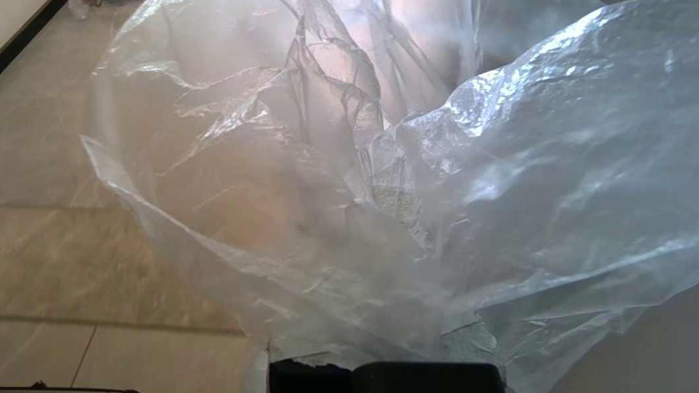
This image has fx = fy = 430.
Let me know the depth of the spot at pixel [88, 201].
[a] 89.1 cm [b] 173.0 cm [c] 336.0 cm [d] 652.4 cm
[a] 89.1 cm
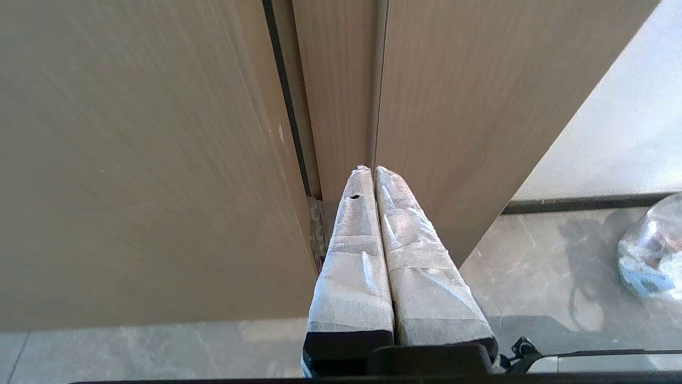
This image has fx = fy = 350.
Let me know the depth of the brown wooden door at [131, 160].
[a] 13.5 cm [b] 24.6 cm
[b] 24.6 cm
